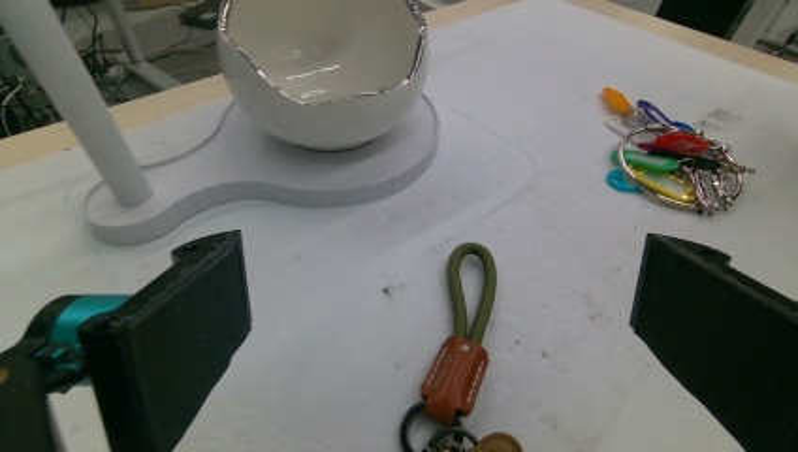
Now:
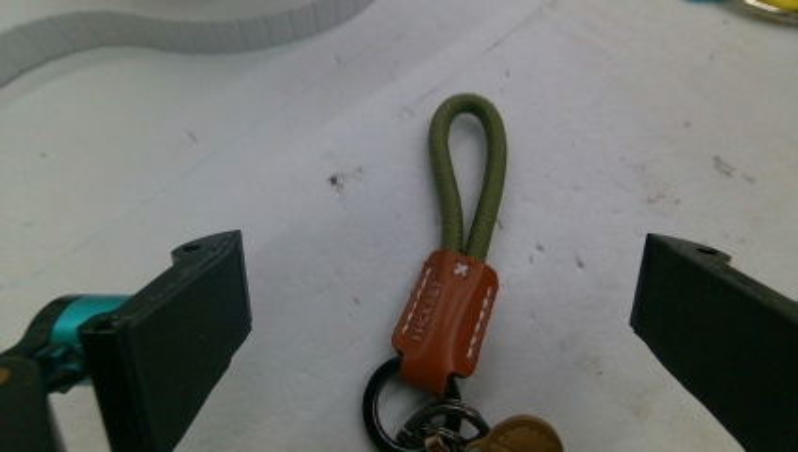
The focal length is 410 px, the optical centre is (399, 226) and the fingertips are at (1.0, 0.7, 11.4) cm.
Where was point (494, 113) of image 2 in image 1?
[488, 255]
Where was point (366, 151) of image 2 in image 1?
[407, 274]
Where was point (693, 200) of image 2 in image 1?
[621, 319]
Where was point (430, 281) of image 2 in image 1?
[445, 354]
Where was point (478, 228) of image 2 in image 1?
[477, 324]
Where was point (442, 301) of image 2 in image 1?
[453, 366]
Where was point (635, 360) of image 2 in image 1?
[579, 419]
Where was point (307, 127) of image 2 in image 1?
[370, 256]
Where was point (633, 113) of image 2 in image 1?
[581, 260]
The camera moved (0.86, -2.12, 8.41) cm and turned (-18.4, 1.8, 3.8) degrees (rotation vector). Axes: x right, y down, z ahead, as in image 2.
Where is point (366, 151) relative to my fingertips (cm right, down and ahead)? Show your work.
In image 1: (407, 274)
Lens distortion: small
Corrected for the turn = (407, 274) rotated by (18.4, -1.8, -3.8) degrees = (393, 141)
Shift in x = 393 - 366 = 27 px
Pixels from centre = 393 - 399 = -6 px
Depth = (focal length * move right - pixels from centre * move ahead) / shift = (410 * 0.86 - (-6) * 8.41) / 27 = (352.6 - (-50.46)) / 27 = 403.06 / 27 = 14.9 cm
Right of the camera = (x - centre x) * depth / focal length = (366 - 399) * 14.9 / 410 = -1.2 cm
Down from the camera = (y - centre y) * depth / focal length = (151 - 226) * 14.9 / 410 = -2.7 cm
From the fingertips = (right, down, depth) - fingertips = (-1.2, -2.7, 14.9) - (1.0, 0.7, 11.4) = (-2.2, -3.4, 3.5) cm
Would the fingertips close on that exact spot? no
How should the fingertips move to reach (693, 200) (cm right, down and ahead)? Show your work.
In image 1: (621, 319)
Lens distortion: small
Corrected for the turn = (621, 319) rotated by (18.4, -1.8, -3.8) degrees = (603, 171)
Shift in x = 603 - 693 = -90 px
Pixels from centre = 603 - 399 = 204 px
Depth = (focal length * move right - pixels from centre * move ahead) / shift = (410 * 0.86 - 204 * 8.41) / (-90) = (352.6 - 1715.64) / (-90) = -1363.04 / (-90) = 15.1 cm
Right of the camera = (x - centre x) * depth / focal length = (693 - 399) * 15.1 / 410 = 10.8 cm
Down from the camera = (y - centre y) * depth / focal length = (200 - 226) * 15.1 / 410 = -1.0 cm
From the fingertips = (right, down, depth) - fingertips = (10.8, -1.0, 15.1) - (1.0, 0.7, 11.4) = (9.8, -1.7, 3.7) cm
Would the fingertips close on that exact spot? no
